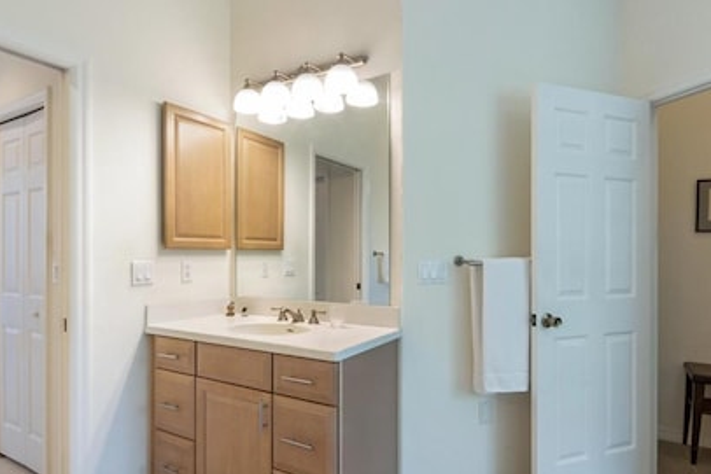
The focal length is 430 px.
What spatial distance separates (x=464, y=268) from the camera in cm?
214

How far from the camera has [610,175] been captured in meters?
2.22

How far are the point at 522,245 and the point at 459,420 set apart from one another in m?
0.94

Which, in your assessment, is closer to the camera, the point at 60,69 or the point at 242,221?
the point at 60,69

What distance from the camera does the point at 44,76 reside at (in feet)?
7.39

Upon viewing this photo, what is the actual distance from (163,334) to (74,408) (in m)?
0.45

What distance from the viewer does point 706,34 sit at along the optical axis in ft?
6.93

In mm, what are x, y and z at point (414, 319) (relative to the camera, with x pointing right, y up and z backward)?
(278, -401, -2056)

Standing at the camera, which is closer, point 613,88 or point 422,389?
point 422,389

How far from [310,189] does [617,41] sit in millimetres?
1881

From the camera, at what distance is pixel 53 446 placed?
2016 millimetres

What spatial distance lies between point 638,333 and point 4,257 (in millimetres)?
3585

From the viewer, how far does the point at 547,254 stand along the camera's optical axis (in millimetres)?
2069

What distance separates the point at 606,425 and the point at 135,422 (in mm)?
2316

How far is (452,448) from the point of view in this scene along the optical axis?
2070 mm

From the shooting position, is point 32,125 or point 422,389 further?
point 32,125

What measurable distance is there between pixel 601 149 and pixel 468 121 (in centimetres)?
68

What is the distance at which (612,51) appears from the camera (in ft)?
8.11

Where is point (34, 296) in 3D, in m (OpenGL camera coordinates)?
(-1.78, -0.34, -2.34)

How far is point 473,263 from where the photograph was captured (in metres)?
2.10

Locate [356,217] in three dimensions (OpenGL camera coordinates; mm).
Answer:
(2, 90, -2241)
